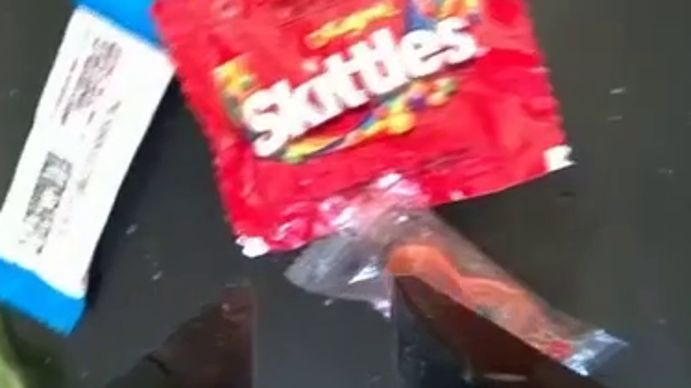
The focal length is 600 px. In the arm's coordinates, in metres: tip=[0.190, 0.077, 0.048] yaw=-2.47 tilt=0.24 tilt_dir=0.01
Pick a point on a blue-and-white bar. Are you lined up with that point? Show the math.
Blue-and-white bar: pixel (76, 143)
Spot straight below the gripper: (343, 244)
Offset right in the image ≈ -0.069 m
Offset up in the image ≈ 0.024 m
Image right, in the arm's axes = (cos(yaw), sin(yaw)) = (cos(-2.47), sin(-2.47)) = (-0.783, -0.622)
Image up, in the arm's axes = (-sin(yaw), cos(yaw)) = (0.622, -0.783)
Move = offset right × image right + offset up × image up = -0.069 × (-0.783, -0.622) + 0.024 × (0.622, -0.783) = (0.069, 0.024) m
Target = tip + move = (0.190, 0.077) + (0.069, 0.024) = (0.259, 0.101) m
Length of the move = √(0.069² + 0.024²) = 0.073 m
Lined up (within 0.02 m)? 0.073 ≥ 0.02, so no
